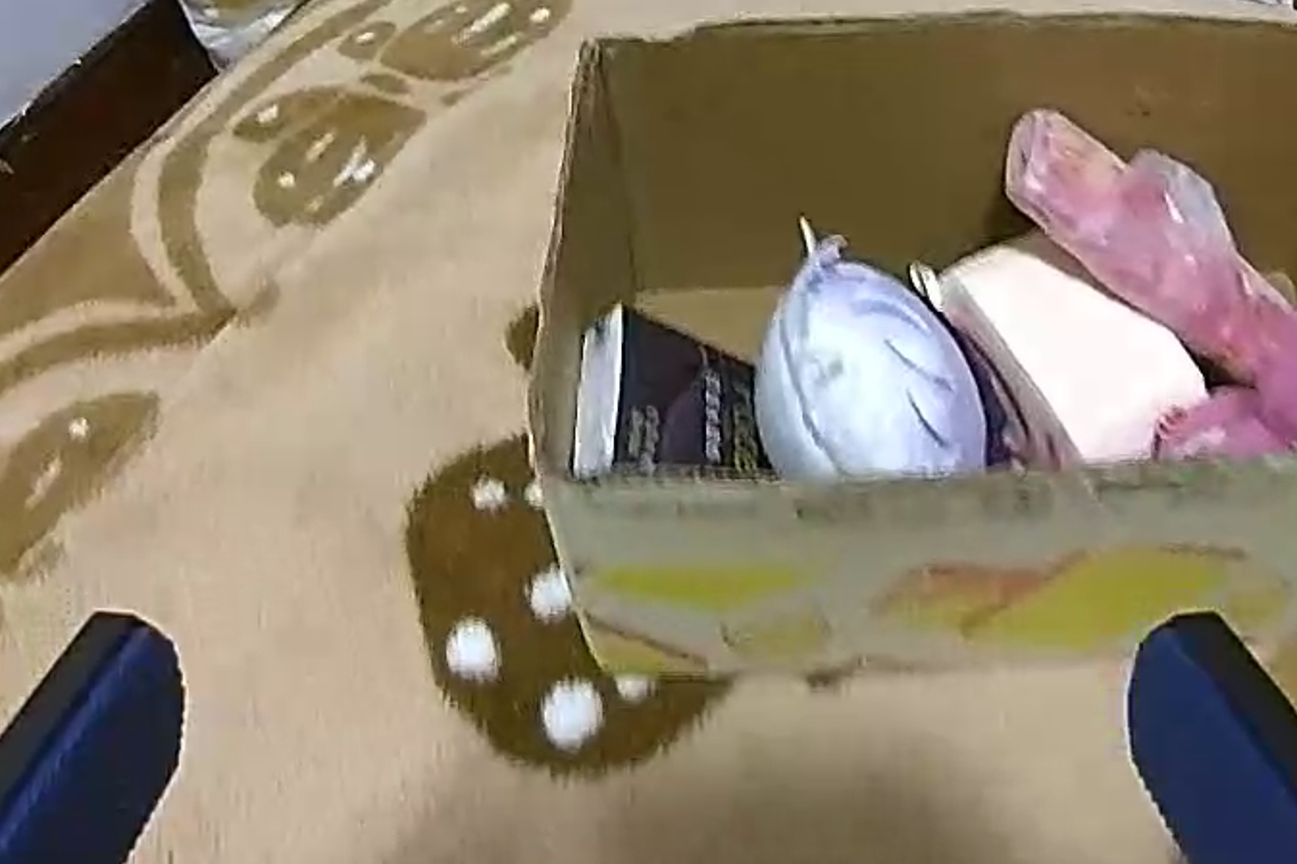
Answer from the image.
Direction check: does moving the pale pink soft block seen at 1059,355 to the lavender-haired doll seen at 863,381 mean going left or right in the image?
left
hey, quick one: which side does the pink wrapped toy seen at 1134,228 need to scoot toward to be centred horizontally in the picture?
left
Estimate the width of the lavender-haired doll seen at 863,381: is it below 9 cm? (yes/no)
yes
Would the cardboard box seen at 1032,566 need to be nudged right or left to be horizontally centred in the image?
left
In the image, should the lavender-haired doll seen at 863,381 move up or down to reach the pink wrapped toy seen at 1134,228?
up
